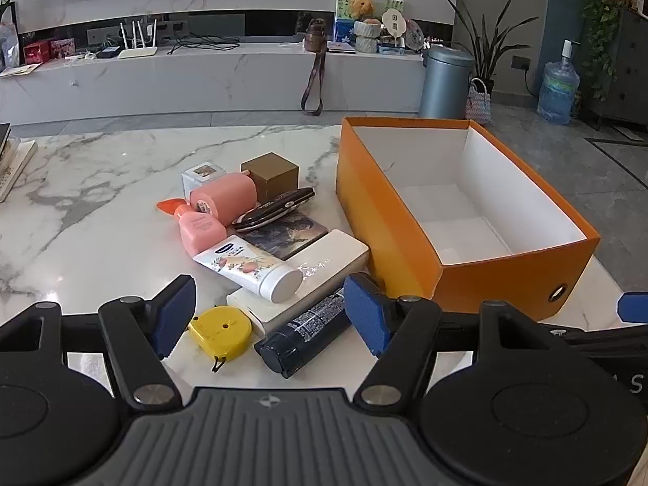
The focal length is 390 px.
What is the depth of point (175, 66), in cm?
180.7
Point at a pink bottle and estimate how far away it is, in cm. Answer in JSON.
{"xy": [200, 230], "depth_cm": 43.6}
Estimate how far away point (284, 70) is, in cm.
182.5
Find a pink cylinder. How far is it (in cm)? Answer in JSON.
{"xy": [224, 197], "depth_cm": 47.8}
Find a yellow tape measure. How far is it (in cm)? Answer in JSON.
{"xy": [220, 331], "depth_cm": 34.4}
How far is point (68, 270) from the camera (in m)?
0.440
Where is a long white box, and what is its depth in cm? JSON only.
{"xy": [319, 264], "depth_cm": 40.8}
